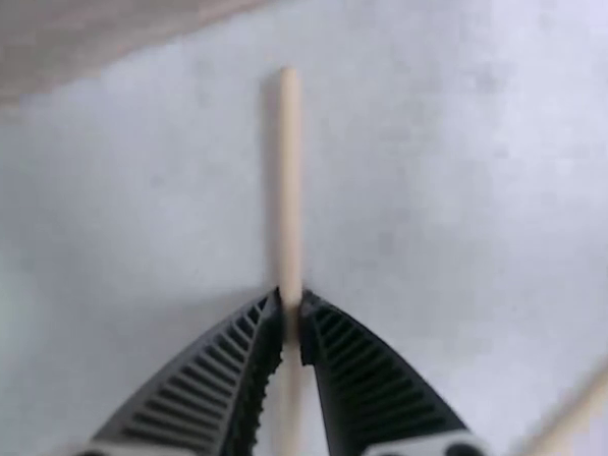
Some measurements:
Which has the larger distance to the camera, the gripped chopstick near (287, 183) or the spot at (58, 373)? The spot at (58, 373).
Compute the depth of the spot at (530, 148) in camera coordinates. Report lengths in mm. 110 mm.
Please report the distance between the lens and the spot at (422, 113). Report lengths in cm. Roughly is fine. 11 cm.
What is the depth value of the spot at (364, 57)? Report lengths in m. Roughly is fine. 0.11 m.
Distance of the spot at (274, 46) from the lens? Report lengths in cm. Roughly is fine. 11 cm.
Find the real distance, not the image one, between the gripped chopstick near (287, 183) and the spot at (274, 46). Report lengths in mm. 33 mm.
